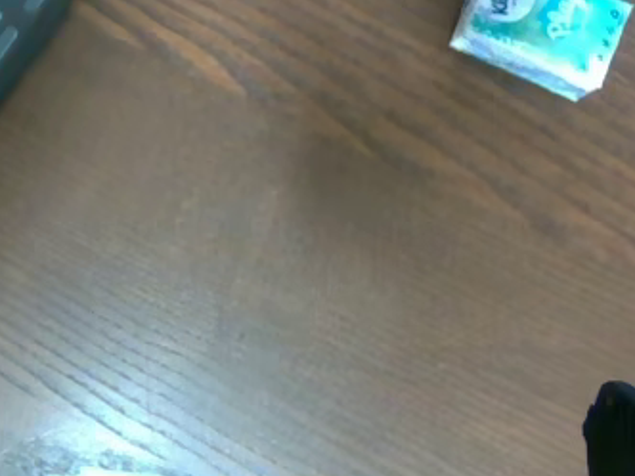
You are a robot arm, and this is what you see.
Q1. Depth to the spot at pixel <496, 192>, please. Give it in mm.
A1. The z-distance from the camera to the spot at pixel <496, 192> is 329 mm.

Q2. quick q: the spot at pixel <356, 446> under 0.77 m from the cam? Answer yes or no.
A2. yes

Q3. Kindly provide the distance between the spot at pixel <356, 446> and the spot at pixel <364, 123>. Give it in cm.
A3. The real-world distance between the spot at pixel <356, 446> and the spot at pixel <364, 123> is approximately 16.4 cm.

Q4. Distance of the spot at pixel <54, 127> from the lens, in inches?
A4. The distance from the camera to the spot at pixel <54, 127> is 12.4 in.

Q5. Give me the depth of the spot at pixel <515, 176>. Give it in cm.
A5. Measured from the camera, the spot at pixel <515, 176> is 33.1 cm away.

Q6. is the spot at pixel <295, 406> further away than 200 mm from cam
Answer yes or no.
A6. yes

